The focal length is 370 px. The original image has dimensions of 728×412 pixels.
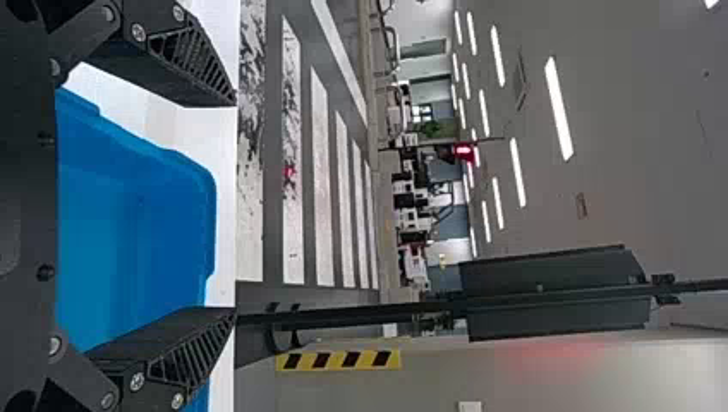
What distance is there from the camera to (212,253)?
42.3 centimetres

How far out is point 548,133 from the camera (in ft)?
14.855

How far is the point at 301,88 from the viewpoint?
348.2 centimetres

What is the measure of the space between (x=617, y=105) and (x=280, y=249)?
9.762ft

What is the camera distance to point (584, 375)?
6.408ft

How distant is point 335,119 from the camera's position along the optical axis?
4675mm

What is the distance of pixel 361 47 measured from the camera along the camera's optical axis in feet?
23.311

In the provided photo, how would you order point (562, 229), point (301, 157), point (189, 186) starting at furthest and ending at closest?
point (562, 229), point (301, 157), point (189, 186)

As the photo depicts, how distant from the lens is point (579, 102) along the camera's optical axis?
12.232ft

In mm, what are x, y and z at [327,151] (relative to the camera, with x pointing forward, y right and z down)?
(4147, -466, -585)

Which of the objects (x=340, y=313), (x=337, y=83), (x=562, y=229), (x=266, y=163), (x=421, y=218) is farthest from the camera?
(x=421, y=218)

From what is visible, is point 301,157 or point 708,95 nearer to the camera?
point 708,95

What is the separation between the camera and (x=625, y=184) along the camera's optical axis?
10.090 ft

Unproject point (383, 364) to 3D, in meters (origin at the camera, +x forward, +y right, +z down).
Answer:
(2.192, 0.086, 0.947)

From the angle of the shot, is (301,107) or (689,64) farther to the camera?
(301,107)

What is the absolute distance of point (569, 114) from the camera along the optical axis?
13.041 feet

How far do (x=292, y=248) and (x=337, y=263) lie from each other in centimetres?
128.7

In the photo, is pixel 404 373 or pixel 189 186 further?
pixel 404 373

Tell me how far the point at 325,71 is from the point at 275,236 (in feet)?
8.531

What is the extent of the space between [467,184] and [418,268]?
1921 millimetres

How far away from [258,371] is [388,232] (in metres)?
5.163

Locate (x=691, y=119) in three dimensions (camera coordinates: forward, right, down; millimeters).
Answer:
(2317, 2019, -535)

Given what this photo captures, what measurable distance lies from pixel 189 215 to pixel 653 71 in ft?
10.718
